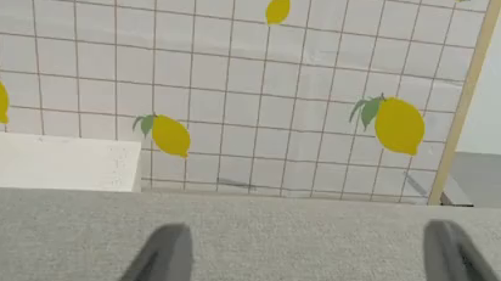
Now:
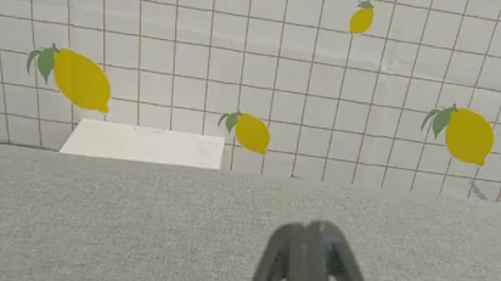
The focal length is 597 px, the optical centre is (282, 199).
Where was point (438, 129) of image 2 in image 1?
[367, 120]
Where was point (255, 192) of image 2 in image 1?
[144, 219]
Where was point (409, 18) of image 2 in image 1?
[328, 5]
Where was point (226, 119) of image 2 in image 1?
[141, 123]
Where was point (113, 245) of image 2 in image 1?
out of view
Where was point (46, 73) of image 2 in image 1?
out of view
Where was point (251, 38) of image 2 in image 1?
[160, 33]
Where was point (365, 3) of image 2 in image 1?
out of view
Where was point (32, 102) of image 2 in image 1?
out of view
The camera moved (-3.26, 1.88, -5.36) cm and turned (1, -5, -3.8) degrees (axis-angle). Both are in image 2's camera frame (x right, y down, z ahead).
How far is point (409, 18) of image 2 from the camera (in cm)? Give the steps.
In image 1: (328, 5)
Lens distortion: small
Corrected for the turn = (328, 5) rotated by (-1, 5, 3.8) degrees = (393, 20)
Parallax in x = 393 − 409 = -16 px
Pixels from centre = 393 − 282 = 111 px
Depth = (focal length × move right − pixels from centre × move ahead) / parallax = (597 × (-3.26) − 111 × (-5.36)) / (-16) = (-1946.22 − (-594.96)) / (-16) = -1351.26 / (-16) = 84.5 cm
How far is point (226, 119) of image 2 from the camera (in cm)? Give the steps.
In image 1: (141, 123)
Lens distortion: small
Corrected for the turn = (141, 123) rotated by (-1, 5, 3.8) degrees = (200, 127)
Parallax in x = 200 − 226 = -26 px
Pixels from centre = 200 − 282 = -82 px
Depth = (focal length × move right − pixels from centre × move ahead) / parallax = (597 × (-3.26) − (-82) × (-5.36)) / (-26) = (-1946.22 − 439.52) / (-26) = -2385.74 / (-26) = 91.8 cm
